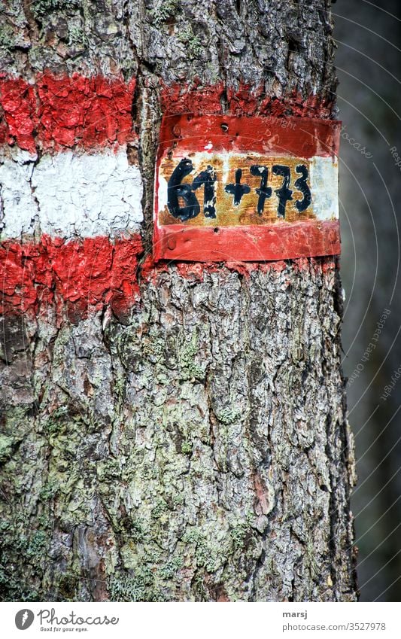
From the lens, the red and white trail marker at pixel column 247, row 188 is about 70 centimeters away.
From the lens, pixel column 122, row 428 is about 70 centimeters away.
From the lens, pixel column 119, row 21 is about 67 centimeters away.
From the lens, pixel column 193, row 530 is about 71 centimeters away.
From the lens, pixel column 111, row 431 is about 70 centimeters away.
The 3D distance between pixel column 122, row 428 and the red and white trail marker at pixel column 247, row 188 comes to 23 centimeters.
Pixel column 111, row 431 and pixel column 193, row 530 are 11 centimeters apart.
